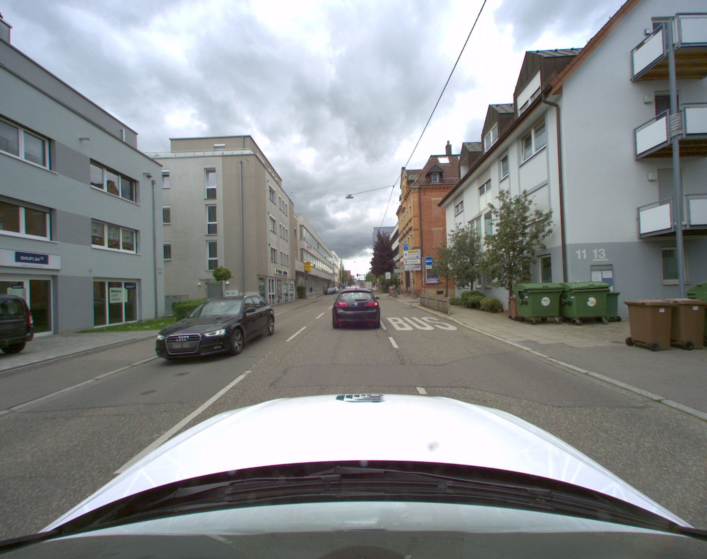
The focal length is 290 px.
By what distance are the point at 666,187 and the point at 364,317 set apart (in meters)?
12.1

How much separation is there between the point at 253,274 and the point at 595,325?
2023cm

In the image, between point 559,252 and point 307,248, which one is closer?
point 559,252

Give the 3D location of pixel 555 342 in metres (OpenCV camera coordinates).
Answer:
(5.09, 1.56, 7.24)

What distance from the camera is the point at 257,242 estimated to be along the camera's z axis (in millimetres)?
22410

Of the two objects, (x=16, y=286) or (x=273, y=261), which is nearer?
(x=16, y=286)

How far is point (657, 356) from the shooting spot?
566 centimetres

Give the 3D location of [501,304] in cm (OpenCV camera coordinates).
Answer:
(820, 140, 1602)

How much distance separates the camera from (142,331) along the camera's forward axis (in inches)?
471

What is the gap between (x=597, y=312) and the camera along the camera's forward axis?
378 inches

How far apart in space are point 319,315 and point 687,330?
13.5m

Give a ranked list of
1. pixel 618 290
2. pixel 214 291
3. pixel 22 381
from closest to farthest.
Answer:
pixel 22 381, pixel 618 290, pixel 214 291

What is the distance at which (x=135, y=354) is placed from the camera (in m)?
7.84

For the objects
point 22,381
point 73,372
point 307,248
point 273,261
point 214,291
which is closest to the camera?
point 22,381

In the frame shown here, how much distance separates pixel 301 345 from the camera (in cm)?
774

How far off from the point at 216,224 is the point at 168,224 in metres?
8.62

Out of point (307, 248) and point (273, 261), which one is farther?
point (307, 248)

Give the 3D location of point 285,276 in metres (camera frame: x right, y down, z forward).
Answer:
(-7.13, -0.24, 30.52)

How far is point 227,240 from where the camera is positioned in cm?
2240

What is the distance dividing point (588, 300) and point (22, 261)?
19.7m

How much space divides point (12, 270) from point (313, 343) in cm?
1118

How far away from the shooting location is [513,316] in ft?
36.8

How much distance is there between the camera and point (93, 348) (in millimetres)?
8450
